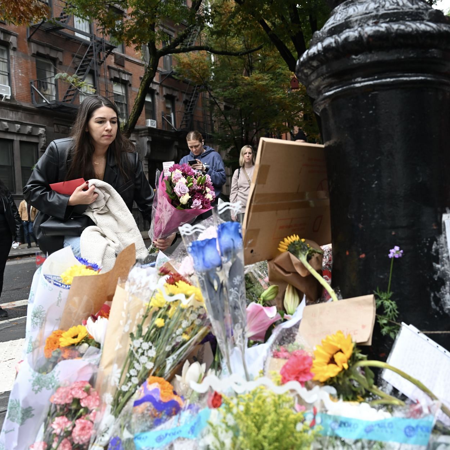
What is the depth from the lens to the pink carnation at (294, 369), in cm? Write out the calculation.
Edge pixels: (302, 349), (302, 385)
Physical span parallel to the image plane ≈ 9.6 cm
Apparent span = 385 − 349 = 36 px
Focal length ≈ 520 px
Distance from the camera = focal length × physical span / apparent span = 520 × 9.6 / 36 = 138.7 cm
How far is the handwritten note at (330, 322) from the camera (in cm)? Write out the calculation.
Edge pixels: (298, 328), (375, 319)
Physical span parallel to the image plane ≈ 23.9 cm
Apparent span = √((375 − 298)² + (328 − 319)²) = 78 px
Distance from the camera = focal length × physical span / apparent span = 520 × 23.9 / 78 = 159.3 cm
